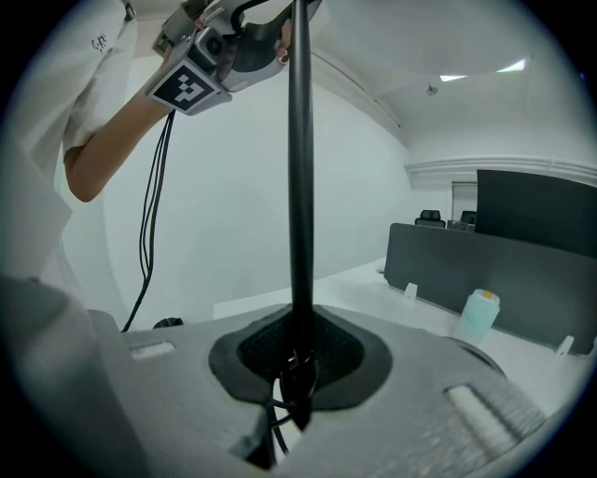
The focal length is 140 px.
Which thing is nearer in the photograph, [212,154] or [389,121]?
[212,154]

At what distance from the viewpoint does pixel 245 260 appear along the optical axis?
1.089 m

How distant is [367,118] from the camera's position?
1.624 m

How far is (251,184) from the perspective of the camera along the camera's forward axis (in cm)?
103.3

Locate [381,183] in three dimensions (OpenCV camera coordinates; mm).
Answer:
(1208, -788, 1861)

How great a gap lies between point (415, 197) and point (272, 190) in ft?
10.237

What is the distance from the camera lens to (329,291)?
49.6cm

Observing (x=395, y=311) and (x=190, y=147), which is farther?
(x=190, y=147)

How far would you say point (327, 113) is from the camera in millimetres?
1290

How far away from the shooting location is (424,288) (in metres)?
0.360

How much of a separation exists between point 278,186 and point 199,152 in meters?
0.667

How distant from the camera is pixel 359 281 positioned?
0.563 m

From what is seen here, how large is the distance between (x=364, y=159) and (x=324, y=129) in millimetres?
698

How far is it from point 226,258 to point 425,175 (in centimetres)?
377.5

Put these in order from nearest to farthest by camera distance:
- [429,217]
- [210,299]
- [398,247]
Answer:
1. [398,247]
2. [210,299]
3. [429,217]

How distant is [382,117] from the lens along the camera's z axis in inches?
79.17

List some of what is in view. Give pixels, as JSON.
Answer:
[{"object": "thin pole", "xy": [299, 168]}]

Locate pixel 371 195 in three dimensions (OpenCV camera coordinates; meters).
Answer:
(0.983, -0.559, 1.771)
